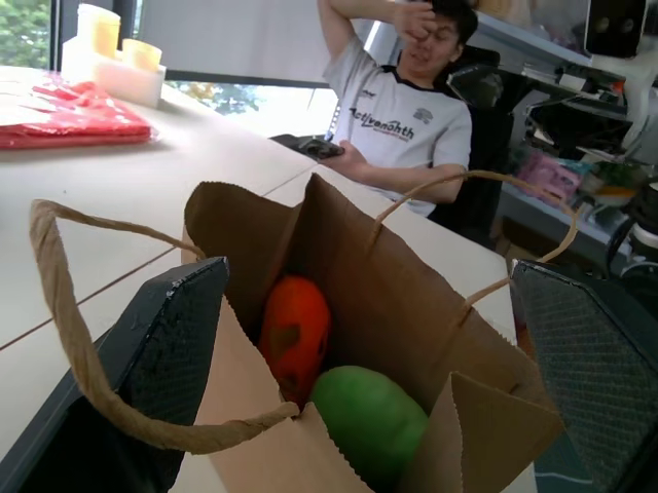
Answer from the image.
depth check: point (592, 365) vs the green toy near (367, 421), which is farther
the green toy near (367, 421)
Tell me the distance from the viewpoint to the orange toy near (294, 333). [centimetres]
roughly 24.6 centimetres
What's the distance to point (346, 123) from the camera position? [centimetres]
roughly 109.2 centimetres
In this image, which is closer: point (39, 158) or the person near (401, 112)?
point (39, 158)
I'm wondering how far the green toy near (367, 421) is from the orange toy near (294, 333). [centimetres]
roughly 6.8 centimetres
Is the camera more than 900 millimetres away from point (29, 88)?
no
